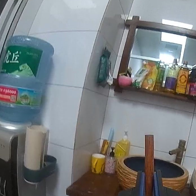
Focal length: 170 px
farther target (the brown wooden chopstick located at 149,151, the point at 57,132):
the point at 57,132
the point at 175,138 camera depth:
103.0 cm
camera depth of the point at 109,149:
111.7 cm
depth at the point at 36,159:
65.6 cm
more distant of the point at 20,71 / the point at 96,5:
the point at 96,5
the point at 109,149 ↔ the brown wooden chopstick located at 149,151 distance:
105.0 cm
